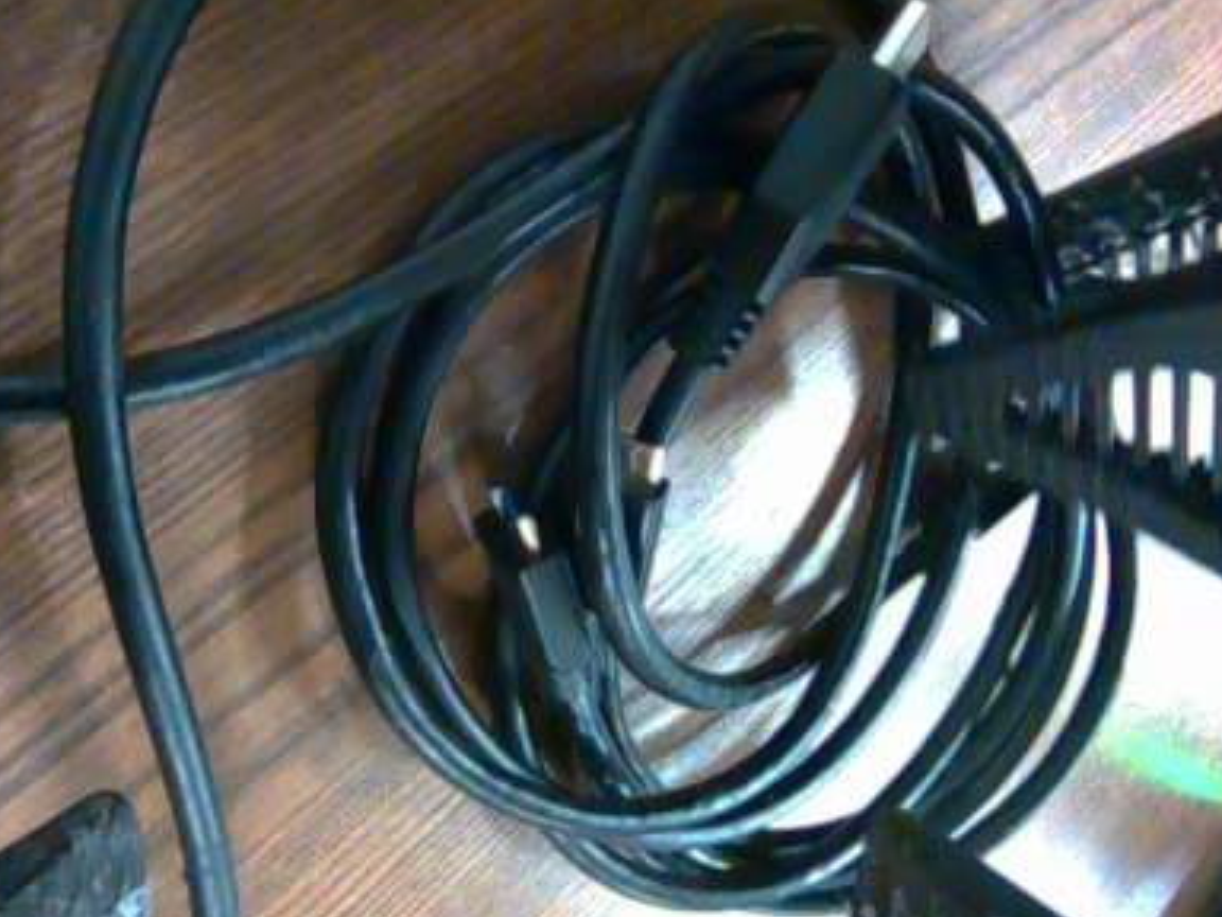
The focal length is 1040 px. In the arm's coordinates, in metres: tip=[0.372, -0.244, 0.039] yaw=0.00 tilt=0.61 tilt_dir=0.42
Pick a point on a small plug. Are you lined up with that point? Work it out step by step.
Small plug: at (848, 122)
Going straight down, the gripper lands at: (308, 674)
Offset right in the image ≈ 0.064 m
Offset up in the image ≈ 0.071 m
Image right, in the arm's axes = (cos(yaw), sin(yaw)) = (cos(0.00), sin(0.00)) = (1.000, 0.000)
Image up, in the arm's axes = (-sin(yaw), cos(yaw)) = (0.000, 1.000)
Move = offset right · image right + offset up · image up = 0.064 · (1.000, 0.000) + 0.071 · (0.000, 1.000) = (0.064, 0.071) m
Goal = tip + move = (0.372, -0.244) + (0.064, 0.071) = (0.436, -0.173) m
Distance to move = √(0.064² + 0.071²) = 0.096 m
Lined up (within 0.02 m)? 0.096 ≥ 0.02, so no
